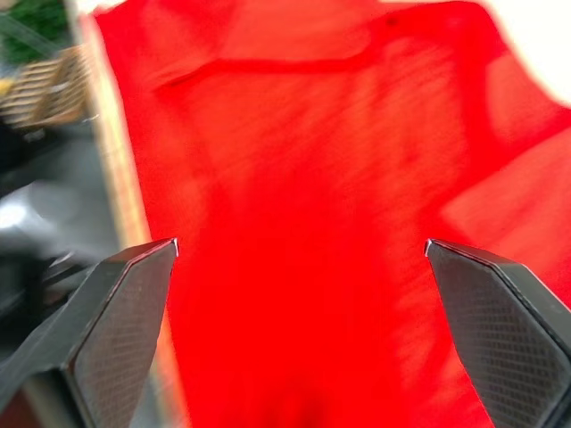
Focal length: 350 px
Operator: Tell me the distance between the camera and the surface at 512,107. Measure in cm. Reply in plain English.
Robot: Depth: 22.2cm.
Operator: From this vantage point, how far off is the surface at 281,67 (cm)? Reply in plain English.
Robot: The camera is 27.0cm from the surface at 281,67.
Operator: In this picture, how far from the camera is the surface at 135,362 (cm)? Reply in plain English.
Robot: The camera is 7.3cm from the surface at 135,362.
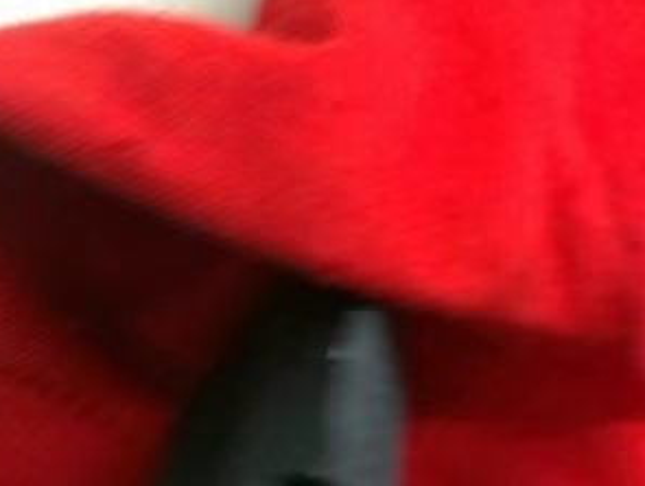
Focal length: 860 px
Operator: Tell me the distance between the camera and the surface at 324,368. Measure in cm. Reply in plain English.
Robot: Depth: 6.6cm.
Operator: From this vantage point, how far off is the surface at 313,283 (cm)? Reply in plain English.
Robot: The camera is 6.7cm from the surface at 313,283.
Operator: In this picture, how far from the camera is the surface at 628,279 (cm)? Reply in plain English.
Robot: The camera is 9.2cm from the surface at 628,279.
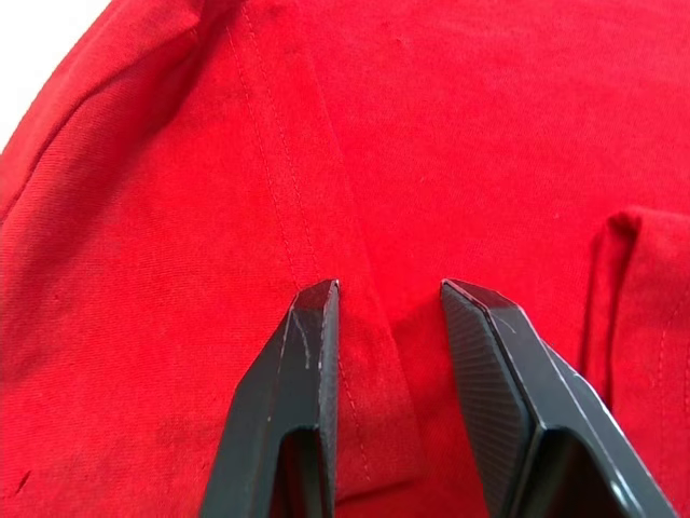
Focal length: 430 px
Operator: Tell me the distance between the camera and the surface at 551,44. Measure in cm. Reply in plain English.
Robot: Depth: 13.9cm.
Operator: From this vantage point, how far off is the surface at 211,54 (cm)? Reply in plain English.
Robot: The camera is 12.1cm from the surface at 211,54.
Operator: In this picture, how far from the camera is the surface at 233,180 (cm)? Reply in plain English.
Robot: The camera is 11.5cm from the surface at 233,180.
